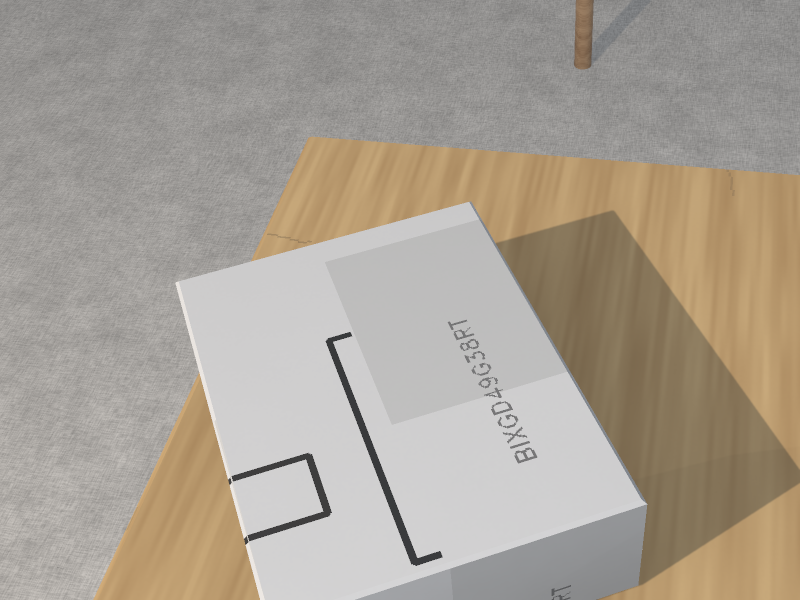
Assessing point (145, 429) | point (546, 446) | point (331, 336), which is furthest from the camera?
point (145, 429)

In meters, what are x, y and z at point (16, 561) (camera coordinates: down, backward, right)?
(0.295, -1.328, -0.433)

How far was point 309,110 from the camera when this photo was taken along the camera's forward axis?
1900 millimetres

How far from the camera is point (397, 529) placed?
20.9 centimetres

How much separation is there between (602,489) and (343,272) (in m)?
0.08

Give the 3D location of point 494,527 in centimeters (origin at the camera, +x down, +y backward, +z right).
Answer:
(4.0, -20.7, 1.7)

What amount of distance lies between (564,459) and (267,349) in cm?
6.6

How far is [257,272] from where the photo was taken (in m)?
0.26

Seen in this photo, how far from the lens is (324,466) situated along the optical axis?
22.0cm

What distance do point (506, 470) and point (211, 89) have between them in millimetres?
1821

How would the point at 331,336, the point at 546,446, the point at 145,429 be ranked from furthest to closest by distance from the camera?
the point at 145,429
the point at 331,336
the point at 546,446

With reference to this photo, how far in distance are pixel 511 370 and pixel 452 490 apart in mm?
31

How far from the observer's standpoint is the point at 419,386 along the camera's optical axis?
0.762ft

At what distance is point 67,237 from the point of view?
1724 mm

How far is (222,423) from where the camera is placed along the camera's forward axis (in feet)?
0.75

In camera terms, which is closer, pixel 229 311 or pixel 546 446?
pixel 546 446

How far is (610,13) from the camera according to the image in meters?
2.03

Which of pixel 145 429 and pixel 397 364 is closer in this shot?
pixel 397 364

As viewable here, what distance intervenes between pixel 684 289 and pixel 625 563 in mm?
87

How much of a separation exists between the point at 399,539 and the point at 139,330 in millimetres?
1411

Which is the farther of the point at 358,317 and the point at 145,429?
the point at 145,429

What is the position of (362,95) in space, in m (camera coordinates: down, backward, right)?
(-0.333, -1.917, -0.061)

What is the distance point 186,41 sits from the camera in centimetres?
207.8
